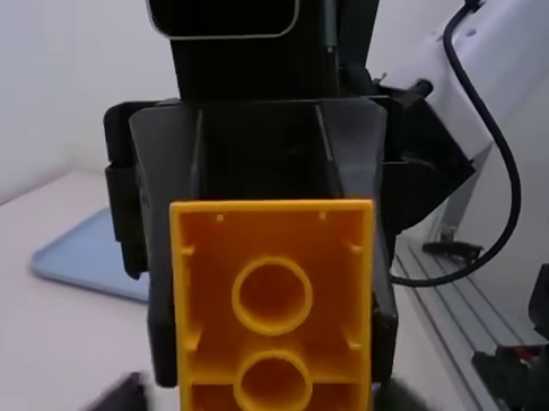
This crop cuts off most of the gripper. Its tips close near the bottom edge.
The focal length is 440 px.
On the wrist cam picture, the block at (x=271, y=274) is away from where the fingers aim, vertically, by 2.9 cm up.
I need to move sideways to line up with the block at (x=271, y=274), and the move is 0.3 cm right.
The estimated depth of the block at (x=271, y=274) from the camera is 8.4 cm.
